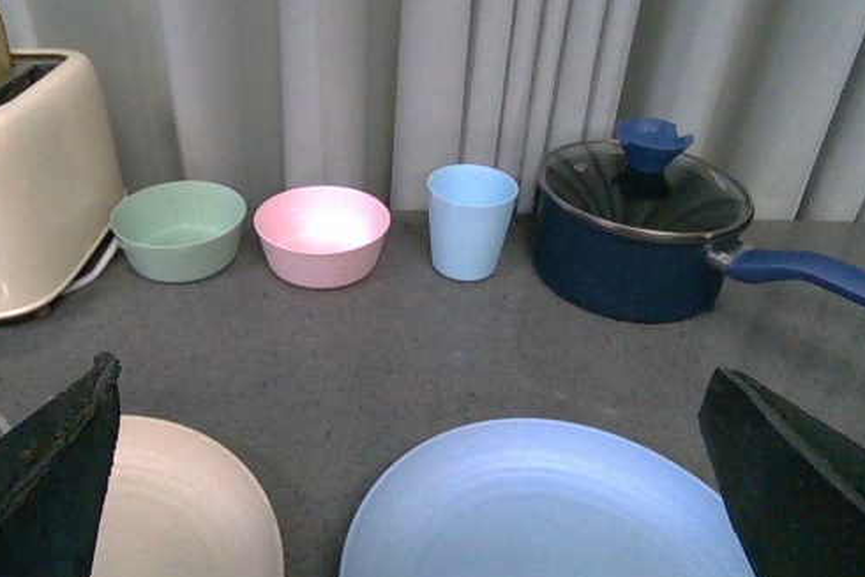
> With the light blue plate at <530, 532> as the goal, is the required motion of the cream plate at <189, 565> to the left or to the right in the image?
right
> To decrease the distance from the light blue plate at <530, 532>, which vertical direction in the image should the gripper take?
down
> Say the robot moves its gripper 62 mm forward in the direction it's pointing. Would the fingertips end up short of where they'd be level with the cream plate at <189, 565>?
Yes
